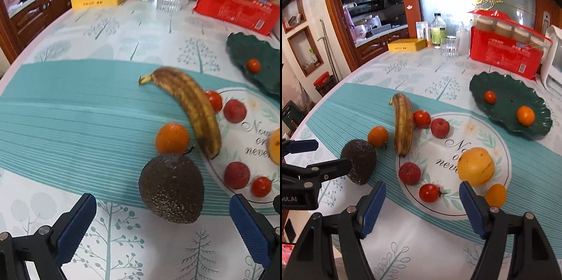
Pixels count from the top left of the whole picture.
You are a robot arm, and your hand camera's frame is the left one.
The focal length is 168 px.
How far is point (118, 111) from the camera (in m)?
0.221
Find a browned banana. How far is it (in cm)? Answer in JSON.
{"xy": [193, 106], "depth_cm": 19.0}
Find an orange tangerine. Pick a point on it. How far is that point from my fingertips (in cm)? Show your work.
Where the fingertips would meet: pixel (160, 192), depth ≈ 13.1 cm
Orange tangerine: pixel (171, 138), depth ≈ 17.5 cm
Ahead = object depth - fingertip depth = 17.5 - 13.1 = 4.4 cm
Right of the fingertips ≈ 1.2 cm
Down from the fingertips ≈ -4.6 cm
Straight-line distance = sqrt(ahead^2 + right^2 + down^2) = sqrt(4.4^2 + 1.2^2 + (-4.6)^2) = 6.5 cm
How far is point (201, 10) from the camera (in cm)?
38.2
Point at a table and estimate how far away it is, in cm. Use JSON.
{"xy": [25, 117], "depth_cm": 20.3}
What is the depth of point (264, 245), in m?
0.060
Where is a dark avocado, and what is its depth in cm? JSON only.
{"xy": [171, 189], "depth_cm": 13.0}
